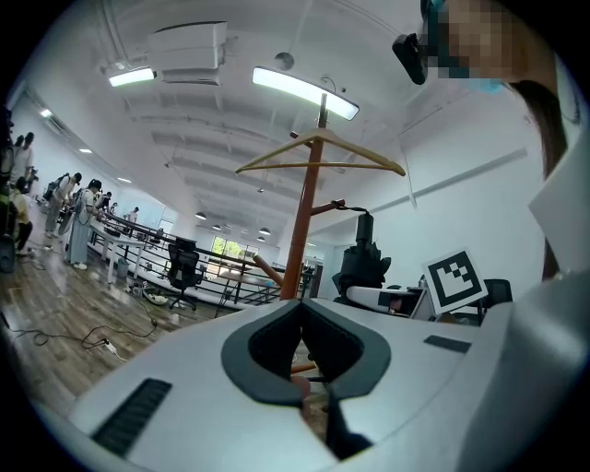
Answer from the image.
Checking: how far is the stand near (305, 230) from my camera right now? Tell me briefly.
Depth: 311 mm.
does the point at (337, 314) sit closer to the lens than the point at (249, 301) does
Yes.
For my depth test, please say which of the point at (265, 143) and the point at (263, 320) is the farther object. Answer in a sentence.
The point at (265, 143) is deeper.
